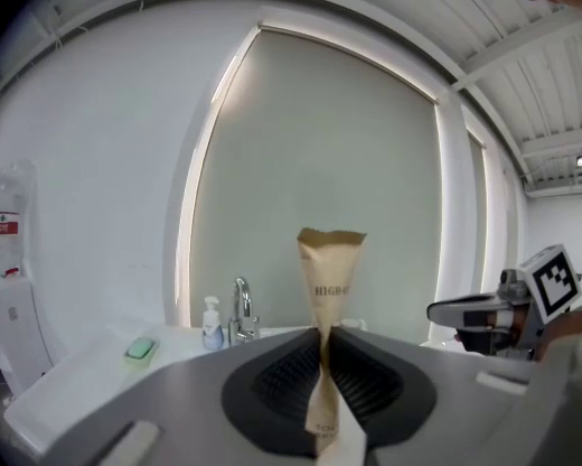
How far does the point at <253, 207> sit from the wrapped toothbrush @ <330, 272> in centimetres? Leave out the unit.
63.1

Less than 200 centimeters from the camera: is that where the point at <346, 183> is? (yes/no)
yes

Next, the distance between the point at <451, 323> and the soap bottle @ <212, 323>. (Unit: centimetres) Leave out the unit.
53.2

